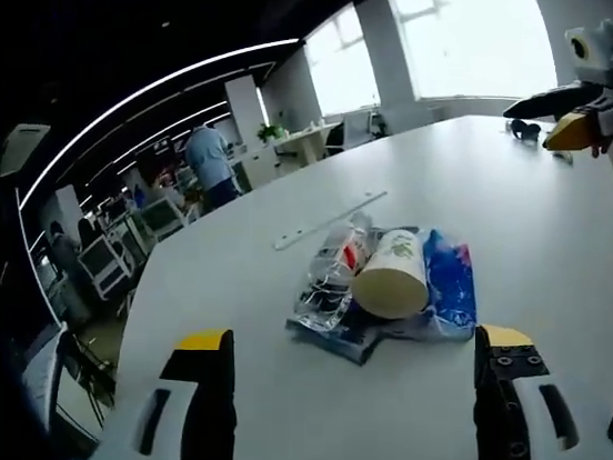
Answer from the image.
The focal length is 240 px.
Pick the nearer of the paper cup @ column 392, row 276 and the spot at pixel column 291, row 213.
The paper cup @ column 392, row 276
